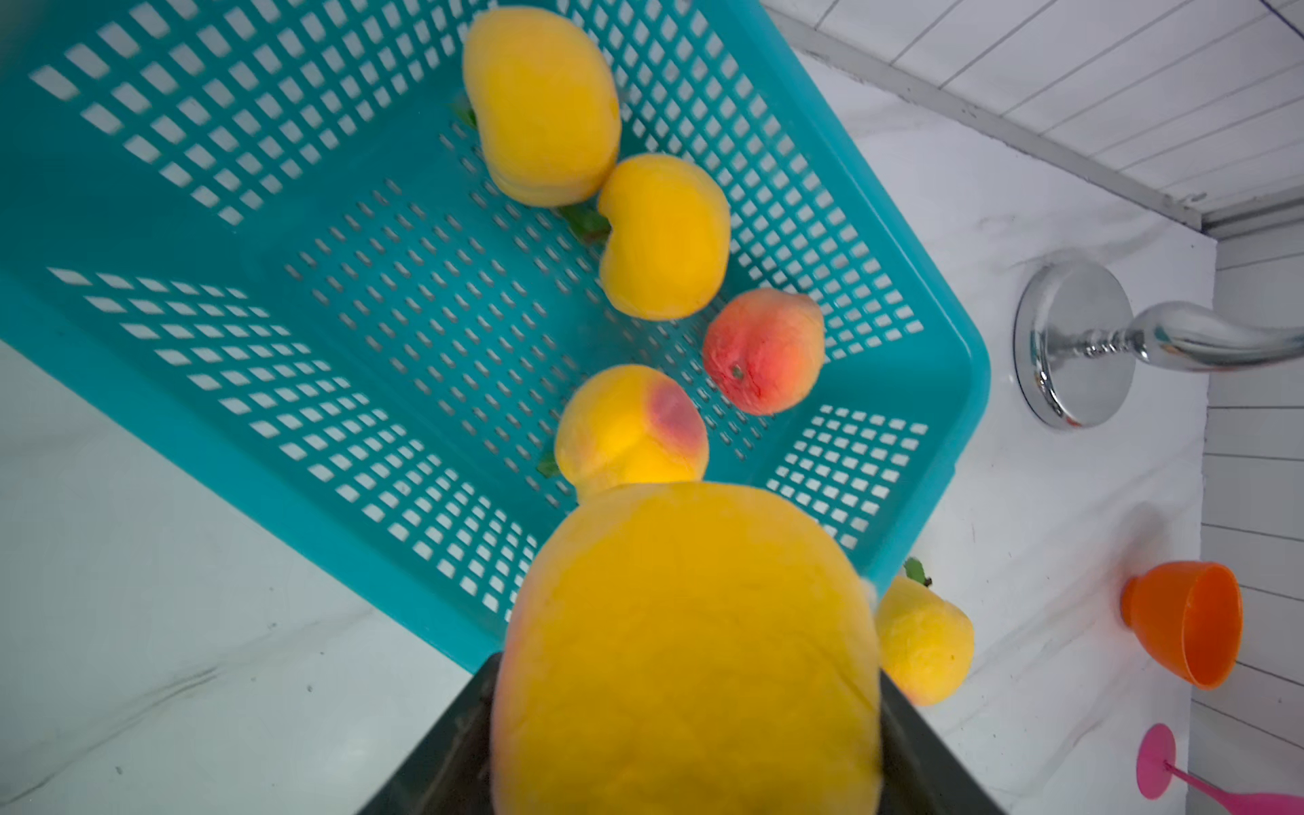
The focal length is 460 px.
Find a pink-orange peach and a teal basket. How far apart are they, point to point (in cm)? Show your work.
Pink-orange peach: pixel (763, 352), depth ~ 23.9 cm
Teal basket: pixel (278, 276), depth ~ 22.0 cm
Gap in the image plane ~ 24.0 cm
Depth gap = 23.9 - 22.0 = 1.9 cm
Straight-line distance = sqrt(gap in the image plane**2 + depth gap**2) = sqrt(24.0**2 + 1.9**2) = 24.1 cm
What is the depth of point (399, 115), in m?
0.237
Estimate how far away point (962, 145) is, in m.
0.386
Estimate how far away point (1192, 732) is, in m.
0.536
